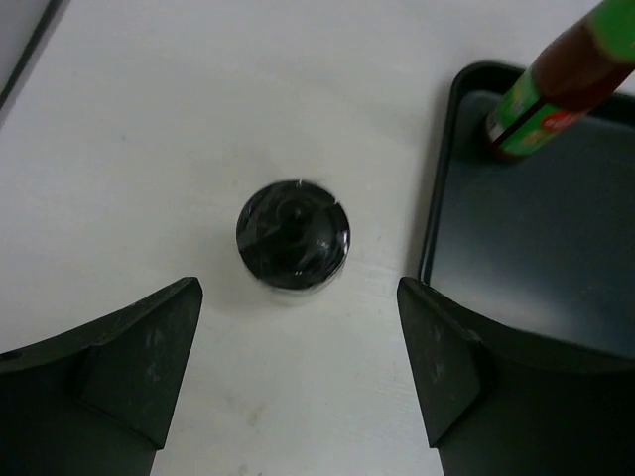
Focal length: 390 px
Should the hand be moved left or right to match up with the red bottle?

Right

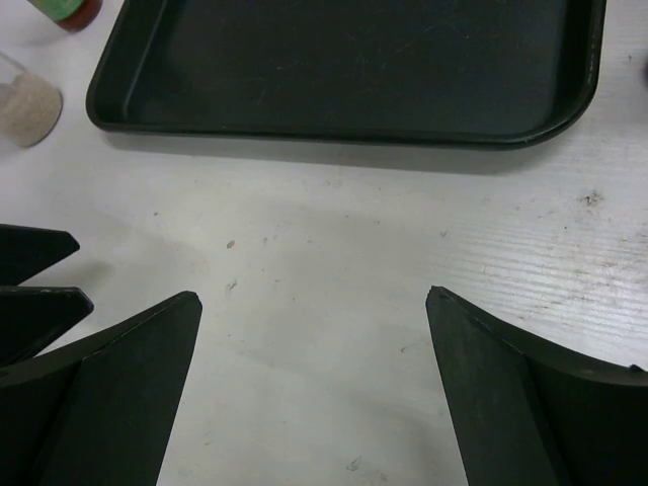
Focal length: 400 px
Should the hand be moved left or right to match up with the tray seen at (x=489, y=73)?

Right

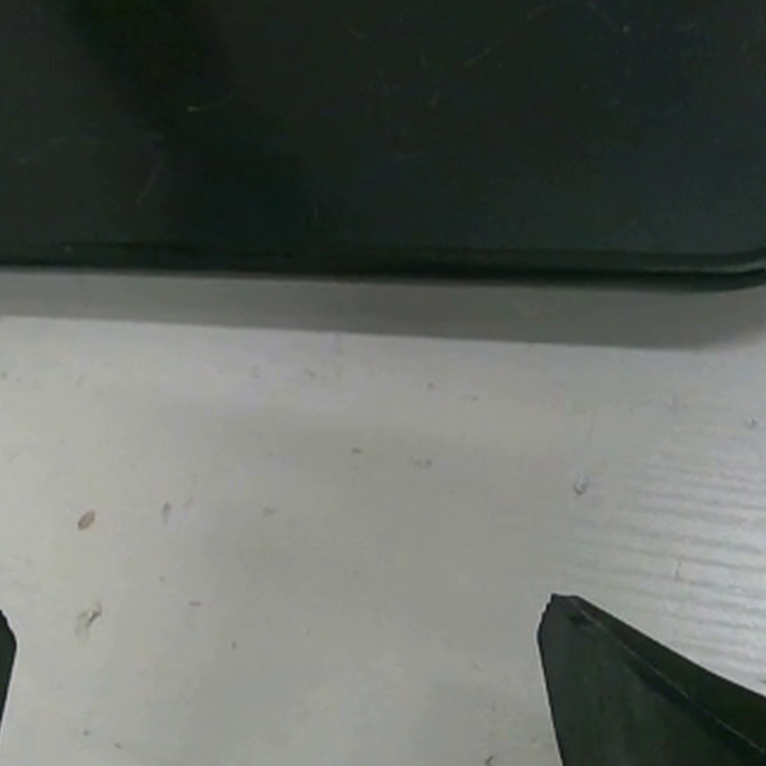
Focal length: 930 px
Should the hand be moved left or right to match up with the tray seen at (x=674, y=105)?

Right

